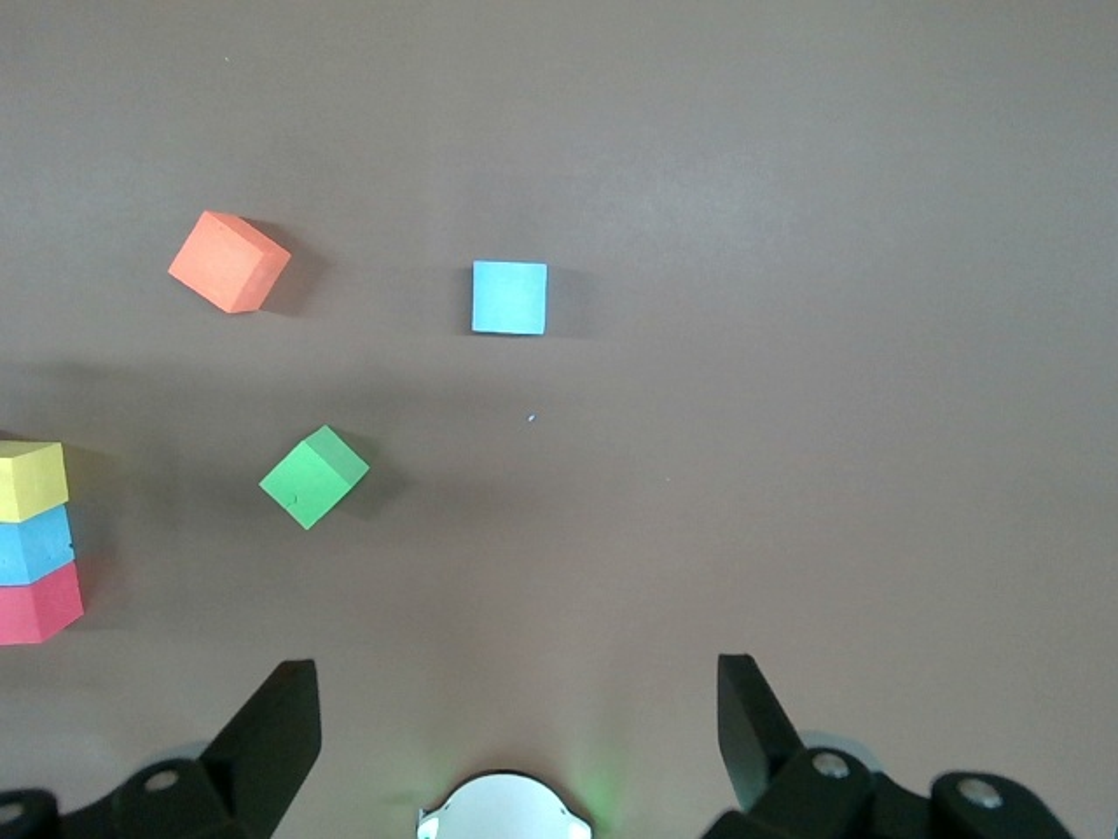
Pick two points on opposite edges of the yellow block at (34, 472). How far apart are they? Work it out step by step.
Actual span ~ 6.7 cm
Opposite edges: (34, 443), (34, 514)
Apparent span = 514 - 443 = 71 px
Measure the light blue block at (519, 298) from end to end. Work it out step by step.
Actual span ~ 6.0 cm
Opposite edges: (474, 297), (546, 299)
Apparent span = sqrt((546 - 474)**2 + (299 - 297)**2) = 72 px
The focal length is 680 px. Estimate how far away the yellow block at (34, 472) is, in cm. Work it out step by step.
Distance from the camera = focal length * actual span / apparent span = 680 * 6.7 / 71 = 64.2 cm
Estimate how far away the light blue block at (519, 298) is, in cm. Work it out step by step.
Distance from the camera = focal length * actual span / apparent span = 680 * 6.0 / 72 = 56.7 cm
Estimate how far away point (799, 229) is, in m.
0.61
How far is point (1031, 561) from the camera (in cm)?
68.0
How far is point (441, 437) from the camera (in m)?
0.65
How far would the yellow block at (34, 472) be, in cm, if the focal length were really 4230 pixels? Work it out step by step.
Distance from the camera = focal length * actual span / apparent span = 4230 * 6.7 / 71 = 399.2 cm
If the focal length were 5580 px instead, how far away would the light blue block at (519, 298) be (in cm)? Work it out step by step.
Distance from the camera = focal length * actual span / apparent span = 5580 * 6.0 / 72 = 465.0 cm
